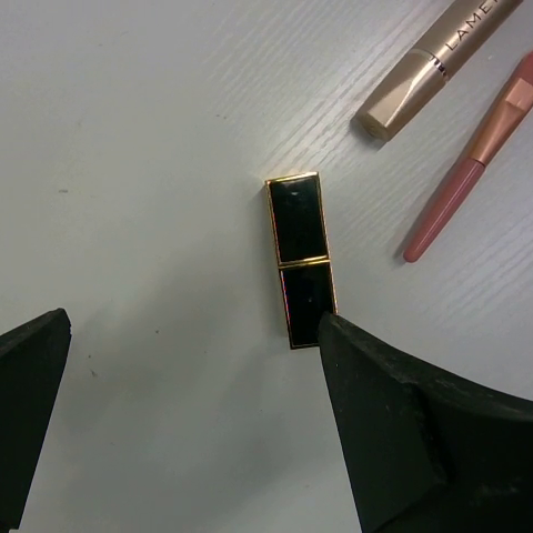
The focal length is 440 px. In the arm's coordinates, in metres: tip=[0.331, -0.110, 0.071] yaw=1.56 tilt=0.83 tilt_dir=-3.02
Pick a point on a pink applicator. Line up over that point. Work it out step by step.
Pink applicator: pixel (481, 138)
Spot straight below the gripper: (217, 298)
Error right in the image ≈ 0.116 m
Error up in the image ≈ 0.070 m
Image right, in the arm's axes = (cos(yaw), sin(yaw)) = (cos(1.56), sin(1.56)) = (0.011, 1.000)
Image up, in the arm's axes = (-sin(yaw), cos(yaw)) = (-1.000, 0.011)
Move = error right × image right + error up × image up = 0.116 × (0.011, 1.000) + 0.070 × (-1.000, 0.011) = (-0.069, 0.117) m
Goal = tip + move = (0.331, -0.110) + (-0.069, 0.117) = (0.262, 0.007) m
Length of the move = √((-0.069)² + 0.117²) = 0.136 m
Already lined up (within 0.02 m)? 0.136 ≥ 0.02, so no
